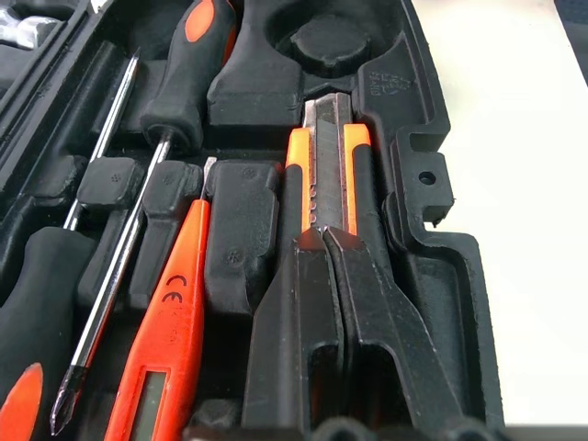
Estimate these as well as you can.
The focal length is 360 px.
How far away does the utility knife at (328, 174) sit from the point where this was shot? Give it in centimeters. Tell me briefly.
11.7 cm.
For this image, determine the depth of point (84, 70). Give it in centimeters. Tell me briefly.
I'd say 14.2 cm.
How distant is point (84, 70) from point (406, 54)? Give it in centimeters. Tell me briefly.
Approximately 12.6 cm.
